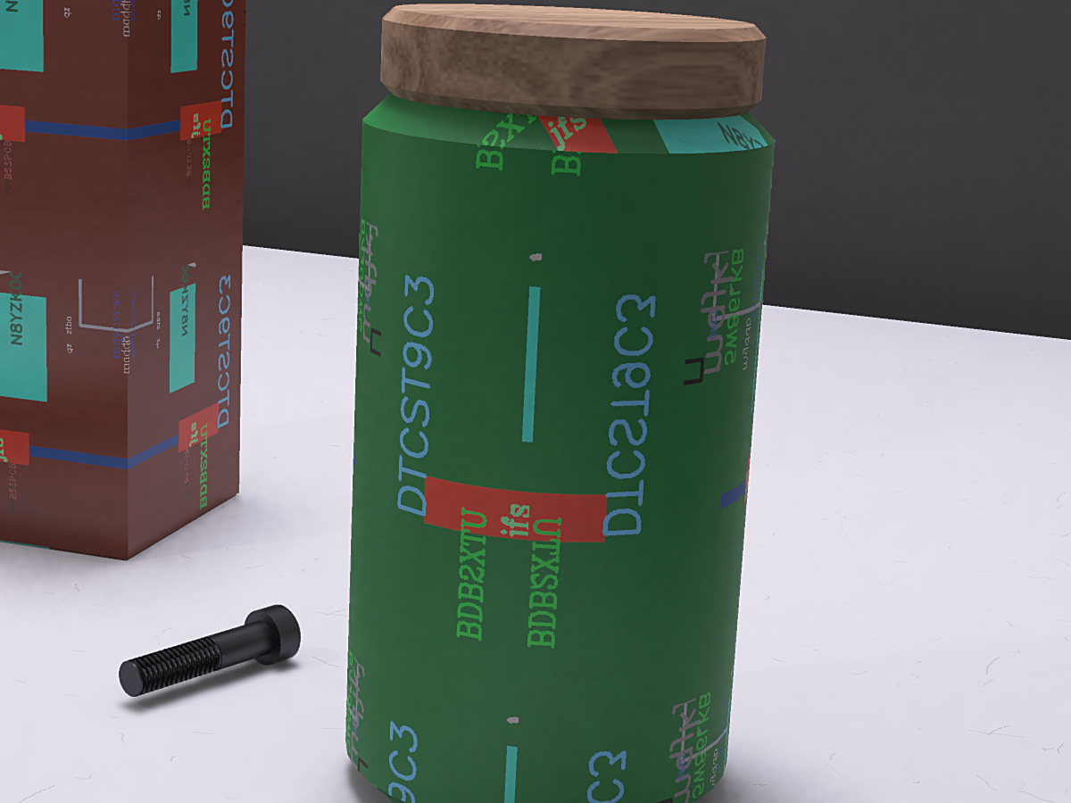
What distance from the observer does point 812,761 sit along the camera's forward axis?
398 millimetres

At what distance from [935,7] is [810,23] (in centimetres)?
5.7

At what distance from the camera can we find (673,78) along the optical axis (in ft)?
1.063

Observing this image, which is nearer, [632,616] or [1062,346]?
[632,616]

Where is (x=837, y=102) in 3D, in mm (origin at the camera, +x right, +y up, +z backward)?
(139, 138, -904)

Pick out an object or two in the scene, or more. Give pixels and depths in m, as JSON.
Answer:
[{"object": "bolt", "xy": [216, 651], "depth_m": 0.419}]

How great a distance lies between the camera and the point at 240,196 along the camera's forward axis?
53.5 centimetres

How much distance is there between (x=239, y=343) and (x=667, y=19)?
22.4cm

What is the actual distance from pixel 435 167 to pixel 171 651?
0.138 metres

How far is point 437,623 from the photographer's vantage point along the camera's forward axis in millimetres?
345

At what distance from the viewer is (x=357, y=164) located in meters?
0.995

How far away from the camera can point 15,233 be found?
0.485 meters

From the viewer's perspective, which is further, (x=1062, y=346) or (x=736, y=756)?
(x=1062, y=346)

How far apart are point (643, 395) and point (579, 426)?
12mm

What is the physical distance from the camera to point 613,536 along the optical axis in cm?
33.7

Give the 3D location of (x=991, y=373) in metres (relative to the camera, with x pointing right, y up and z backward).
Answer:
(0.177, 0.011, -0.763)

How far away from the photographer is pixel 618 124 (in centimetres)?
32.4
